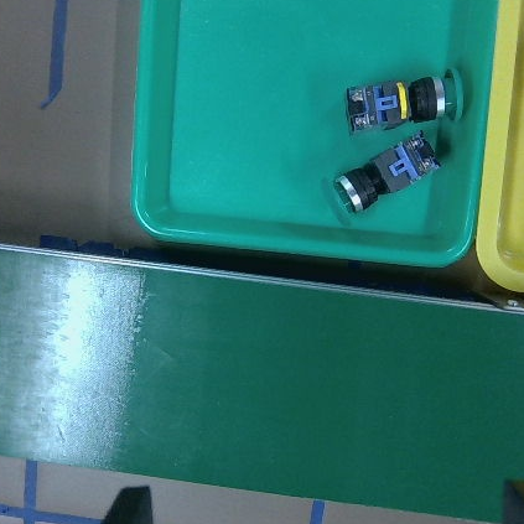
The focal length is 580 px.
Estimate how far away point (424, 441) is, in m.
0.395
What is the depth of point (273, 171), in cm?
43.7
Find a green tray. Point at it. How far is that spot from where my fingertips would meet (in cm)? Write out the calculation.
Where the fingertips would meet: at (323, 496), depth ~ 16.0 cm
Green tray: at (244, 143), depth ~ 43.4 cm
Forward = object depth - fingertip depth = 43.4 - 16.0 = 27.4 cm
Right of the fingertips ~ -3.9 cm
Down from the fingertips ~ -16.7 cm
Total distance = sqrt(forward**2 + right**2 + down**2) = sqrt(27.4**2 + (-3.9)**2 + (-16.7)**2) = 32.3 cm
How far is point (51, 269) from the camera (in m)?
0.390
